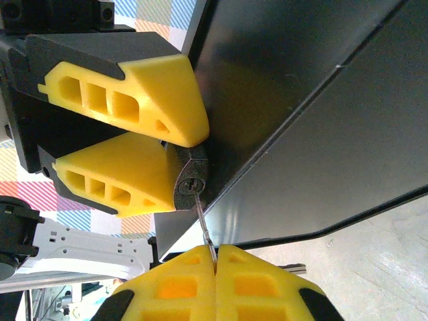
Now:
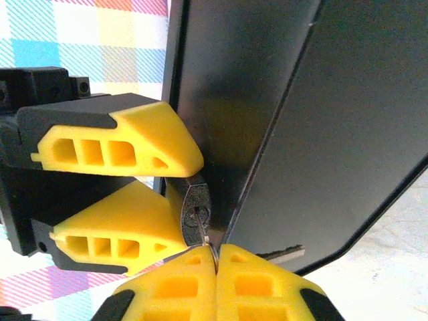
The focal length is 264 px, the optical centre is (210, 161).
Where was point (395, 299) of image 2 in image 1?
[341, 263]
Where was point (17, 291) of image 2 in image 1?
[29, 195]
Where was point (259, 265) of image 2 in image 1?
on the gripper
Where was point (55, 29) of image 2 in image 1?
out of view
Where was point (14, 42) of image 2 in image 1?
out of view
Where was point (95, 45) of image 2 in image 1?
out of view
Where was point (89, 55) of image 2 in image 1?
out of view
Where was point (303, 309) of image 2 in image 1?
on the gripper
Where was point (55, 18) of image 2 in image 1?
out of view
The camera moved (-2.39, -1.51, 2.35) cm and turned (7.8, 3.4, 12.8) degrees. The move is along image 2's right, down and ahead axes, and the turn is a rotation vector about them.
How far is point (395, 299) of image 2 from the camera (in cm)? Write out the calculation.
Same point in image 1: (341, 263)
Lens distortion: small
Without the rotation = (341, 263) rotated by (-7.8, -3.4, -12.8) degrees = (352, 271)
Disparity in x = 352 - 395 = -43 px
Pixels from centre = 352 - 210 = 142 px
Depth = (focal length × move right - pixels from centre × move ahead) / disparity = (264 × (-2.39) - 142 × 2.35) / (-43) = (-630.96 - 333.7) / (-43) = -964.66 / (-43) = 22.4 cm
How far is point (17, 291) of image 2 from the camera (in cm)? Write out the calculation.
Same point in image 1: (29, 195)
Lens distortion: small
Without the rotation = (29, 195) rotated by (-7.8, -3.4, -12.8) degrees = (15, 280)
Disparity in y = 280 - 291 = -11 px
Pixels from centre = 280 - 161 = 119 px
Depth = (focal length × move down - pixels from centre × move ahead) / disparity = (264 × (-1.51) - 119 × 2.35) / (-11) = (-398.64 - 279.65) / (-11) = -678.29 / (-11) = 61.7 cm
